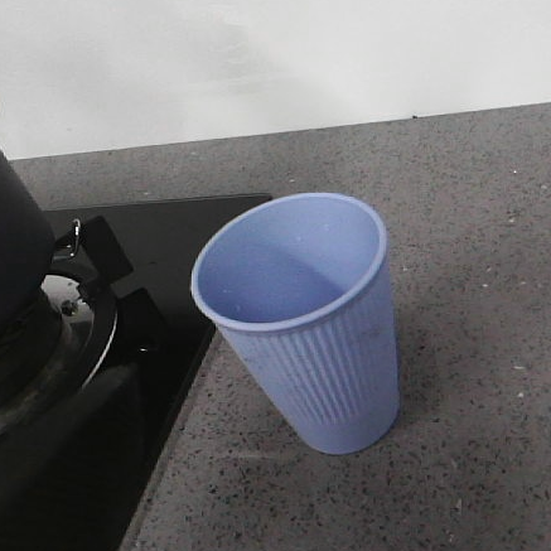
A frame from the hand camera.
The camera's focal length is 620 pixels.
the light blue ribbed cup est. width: 71 mm.
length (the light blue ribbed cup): 113 mm.
